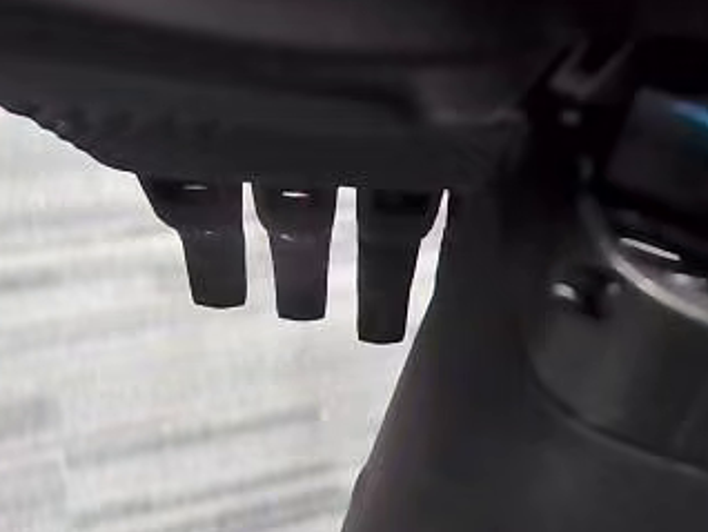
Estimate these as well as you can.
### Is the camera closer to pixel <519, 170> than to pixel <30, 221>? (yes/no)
yes

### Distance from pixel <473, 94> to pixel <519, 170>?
10 mm

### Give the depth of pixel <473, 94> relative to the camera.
56 mm

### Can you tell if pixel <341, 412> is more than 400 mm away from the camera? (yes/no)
yes

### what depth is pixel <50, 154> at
722 mm

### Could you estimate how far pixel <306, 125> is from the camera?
60 mm

